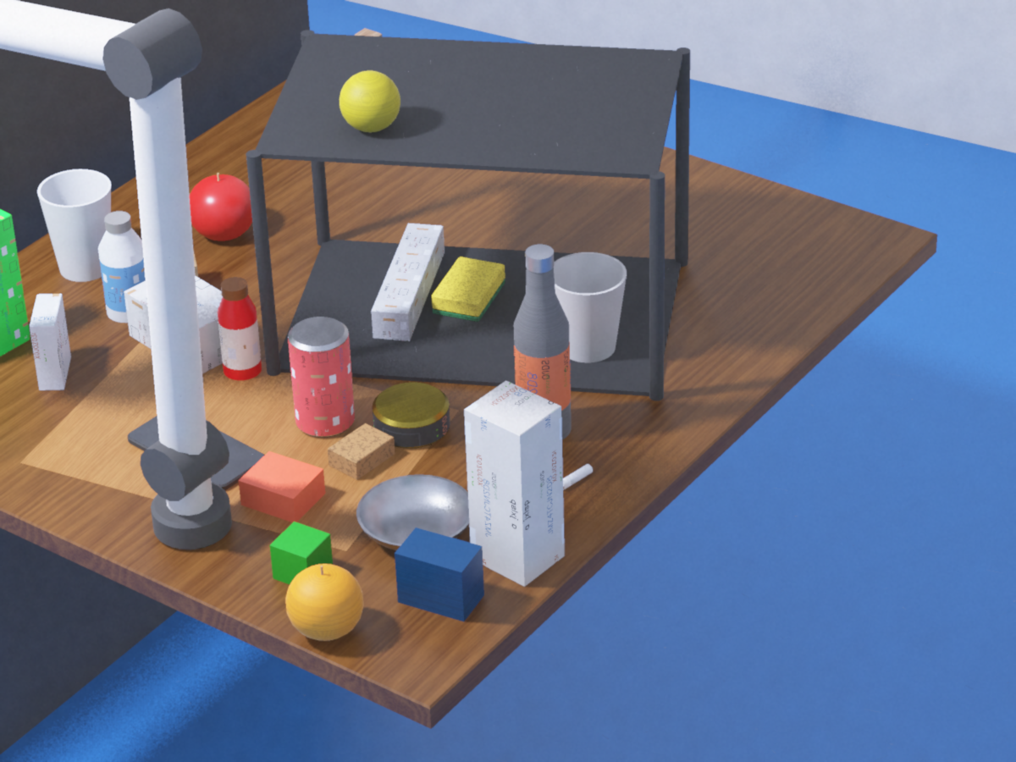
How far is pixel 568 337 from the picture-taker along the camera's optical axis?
116.37 inches

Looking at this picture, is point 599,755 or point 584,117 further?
point 599,755

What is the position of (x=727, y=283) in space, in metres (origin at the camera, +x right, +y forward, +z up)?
(0.262, 3.266, 0.117)

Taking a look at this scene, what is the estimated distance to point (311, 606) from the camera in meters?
2.70

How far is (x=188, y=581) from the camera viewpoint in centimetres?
283.2

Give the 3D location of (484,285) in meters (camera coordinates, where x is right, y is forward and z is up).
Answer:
(-0.027, 3.217, 0.112)

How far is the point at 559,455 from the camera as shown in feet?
9.08

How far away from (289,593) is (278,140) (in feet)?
1.79

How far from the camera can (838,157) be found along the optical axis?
5.04 metres

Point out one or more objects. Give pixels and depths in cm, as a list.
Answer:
- bottle [120, 262]: 318.5 cm

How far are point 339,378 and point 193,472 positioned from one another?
0.24 m

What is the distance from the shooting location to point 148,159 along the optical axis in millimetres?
2610

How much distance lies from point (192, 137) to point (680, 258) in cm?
77.2

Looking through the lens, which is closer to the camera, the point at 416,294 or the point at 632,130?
the point at 632,130

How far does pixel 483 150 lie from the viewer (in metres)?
2.97

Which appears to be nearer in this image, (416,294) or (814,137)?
(416,294)

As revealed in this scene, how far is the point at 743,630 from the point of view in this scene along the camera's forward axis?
3.95m

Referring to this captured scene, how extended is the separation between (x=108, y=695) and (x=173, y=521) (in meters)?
1.08
